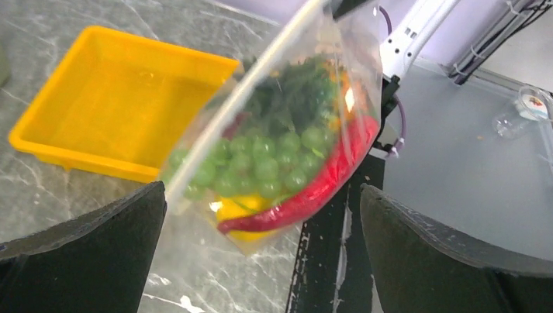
How much further away from here is the point at 347,290 than the point at 18,311?
1. 40.9 cm
2. 27.4 cm
=> 1. 40.9 cm
How much further away from here is the point at 136,21 than the point at 163,215?
1. 90.2 cm
2. 51.2 cm
=> 2. 51.2 cm
How much further away from here is the point at 245,256 than the point at 53,254?
1. 67.9 cm
2. 200.5 cm
3. 116.7 cm
4. 39.5 cm
=> 4. 39.5 cm
Estimate the distance between the camera and the point at 405,239.
1. 9.8 cm
2. 16.3 cm
3. 27.2 cm
=> 1. 9.8 cm
How far is the point at 18,311 to the point at 405,239?
1. 6.1 cm
2. 9.4 cm
=> 2. 9.4 cm
Work out how far the point at 136,21 is from the point at 245,256.
1. 51.1 cm
2. 34.4 cm
3. 23.1 cm
=> 1. 51.1 cm
